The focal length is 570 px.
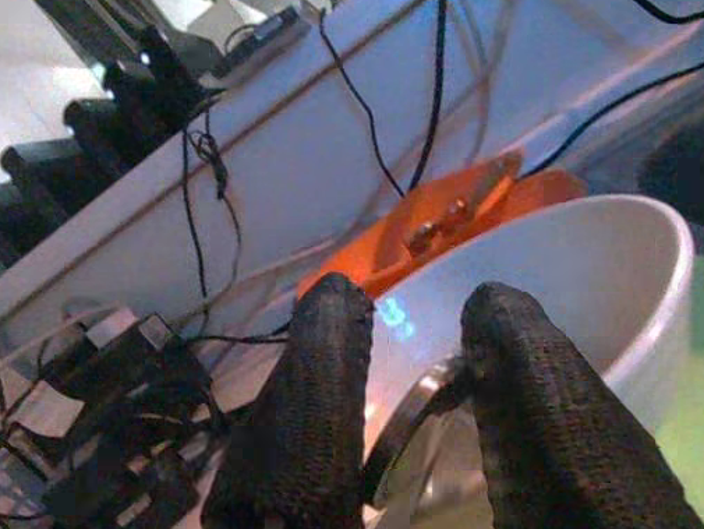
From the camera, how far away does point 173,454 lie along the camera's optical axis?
0.43m

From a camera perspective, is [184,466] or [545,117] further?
[545,117]

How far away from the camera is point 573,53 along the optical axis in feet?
1.63

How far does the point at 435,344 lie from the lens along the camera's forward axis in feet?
0.81

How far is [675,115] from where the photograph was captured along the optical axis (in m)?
0.44

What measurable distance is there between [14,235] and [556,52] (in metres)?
0.63

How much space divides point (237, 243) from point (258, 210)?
0.04 metres

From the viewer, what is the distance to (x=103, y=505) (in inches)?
14.97

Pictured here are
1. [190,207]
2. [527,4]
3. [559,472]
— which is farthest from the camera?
[190,207]

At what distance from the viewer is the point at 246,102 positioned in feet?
1.74

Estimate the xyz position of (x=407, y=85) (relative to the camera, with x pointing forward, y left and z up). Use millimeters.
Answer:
(509, -50, 161)

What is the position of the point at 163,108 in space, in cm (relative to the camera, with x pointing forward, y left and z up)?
(61.2, 20.1, 16.7)

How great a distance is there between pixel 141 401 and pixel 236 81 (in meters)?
0.30

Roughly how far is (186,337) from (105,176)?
20.4 cm

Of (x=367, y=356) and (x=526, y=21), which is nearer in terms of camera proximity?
(x=367, y=356)

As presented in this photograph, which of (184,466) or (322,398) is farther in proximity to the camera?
(184,466)

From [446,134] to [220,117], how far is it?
213mm

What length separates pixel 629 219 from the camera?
0.558ft

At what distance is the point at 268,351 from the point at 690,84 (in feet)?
1.50

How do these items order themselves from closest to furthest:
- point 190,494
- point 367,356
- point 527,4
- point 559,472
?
1. point 559,472
2. point 367,356
3. point 190,494
4. point 527,4

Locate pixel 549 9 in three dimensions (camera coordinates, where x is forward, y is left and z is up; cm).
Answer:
(48.1, -17.0, 22.0)

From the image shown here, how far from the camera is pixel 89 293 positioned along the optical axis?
0.65m

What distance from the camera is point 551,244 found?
8.44 inches
